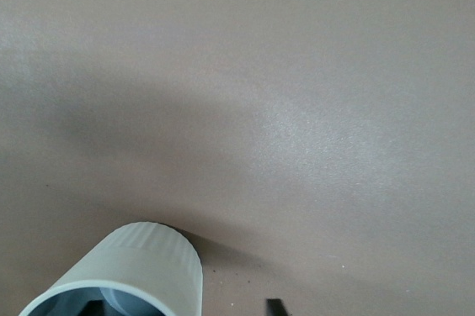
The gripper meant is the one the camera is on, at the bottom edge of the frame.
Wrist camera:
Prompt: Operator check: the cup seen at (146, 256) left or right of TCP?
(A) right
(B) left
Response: (B) left

